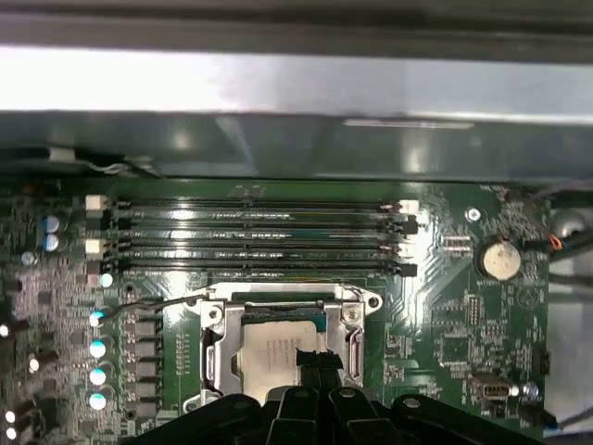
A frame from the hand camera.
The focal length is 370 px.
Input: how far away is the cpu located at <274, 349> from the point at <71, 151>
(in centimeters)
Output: 12.8 cm
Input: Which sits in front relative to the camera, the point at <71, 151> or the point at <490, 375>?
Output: the point at <71, 151>
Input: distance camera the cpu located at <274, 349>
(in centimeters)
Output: 18.5 cm
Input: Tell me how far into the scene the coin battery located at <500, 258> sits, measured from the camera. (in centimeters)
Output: 19.1 cm
